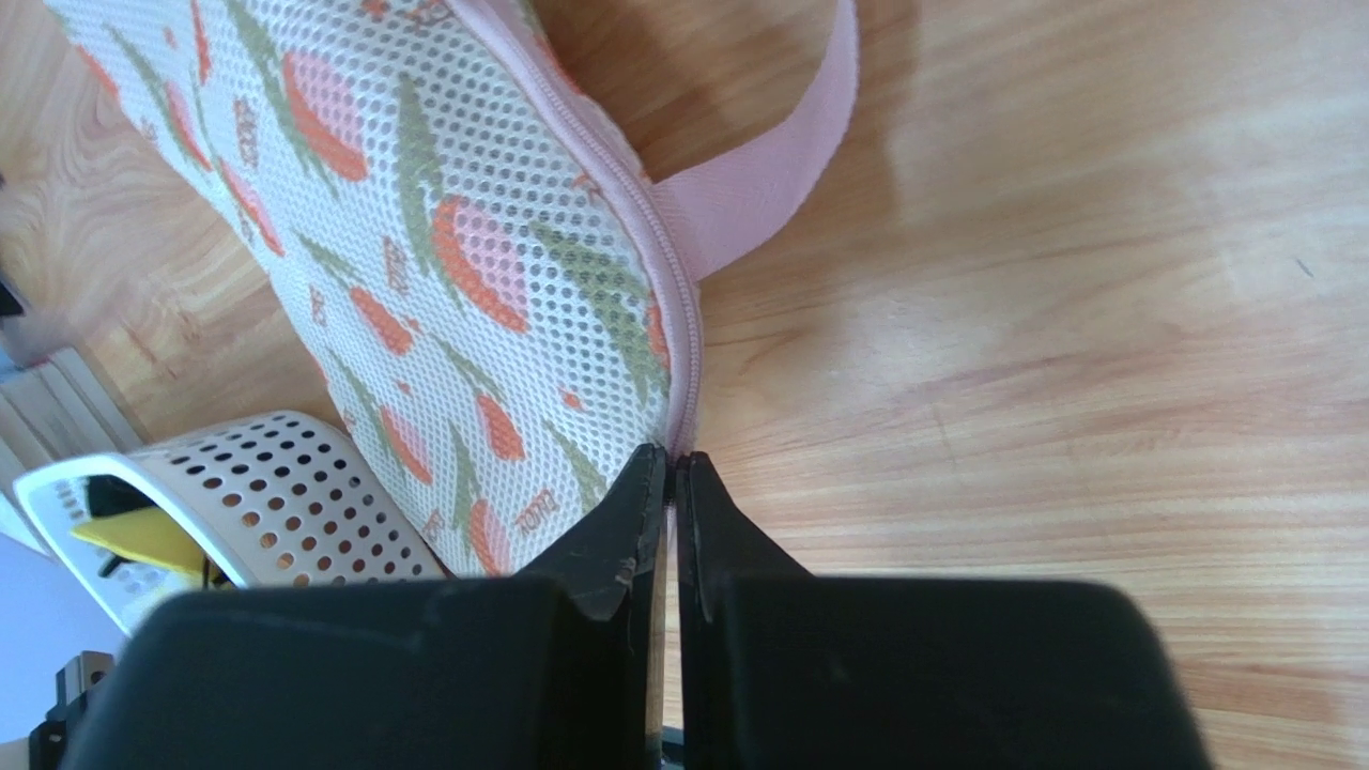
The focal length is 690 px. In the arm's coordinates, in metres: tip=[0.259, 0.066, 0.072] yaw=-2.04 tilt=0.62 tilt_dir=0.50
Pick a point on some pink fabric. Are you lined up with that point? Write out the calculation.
Pink fabric: pixel (729, 199)
Where the gripper would land if lowered straight down: (782, 346)
Offset right in the image ≈ -0.005 m
Offset up in the image ≈ 0.048 m
Image right, in the arm's axes = (cos(yaw), sin(yaw)) = (cos(-2.04), sin(-2.04)) = (-0.452, -0.892)
Image up, in the arm's axes = (-sin(yaw), cos(yaw)) = (0.892, -0.452)
Move = offset right · image right + offset up · image up = -0.005 · (-0.452, -0.892) + 0.048 · (0.892, -0.452) = (0.045, -0.017) m
Goal = tip + move = (0.259, 0.066) + (0.045, -0.017) = (0.304, 0.049) m
Distance to move = √(0.045² + (-0.017)²) = 0.048 m
Lined up (within 0.02 m)? 0.048 ≥ 0.02, so no
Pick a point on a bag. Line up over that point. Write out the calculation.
Bag: pixel (482, 258)
Where the gripper would land if lowered straight down: (782, 346)
Offset right in the image ≈ -0.061 m
Offset up in the image ≈ 0.032 m
Image right, in the arm's axes = (cos(yaw), sin(yaw)) = (cos(-2.04), sin(-2.04)) = (-0.452, -0.892)
Image up, in the arm's axes = (-sin(yaw), cos(yaw)) = (0.892, -0.452)
Move = offset right · image right + offset up · image up = -0.061 · (-0.452, -0.892) + 0.032 · (0.892, -0.452) = (0.056, 0.040) m
Goal = tip + move = (0.259, 0.066) + (0.056, 0.040) = (0.315, 0.106) m
Distance to move = √(0.056² + 0.040²) = 0.069 m
Lined up already (within 0.02 m)? 0.069 ≥ 0.02, so no
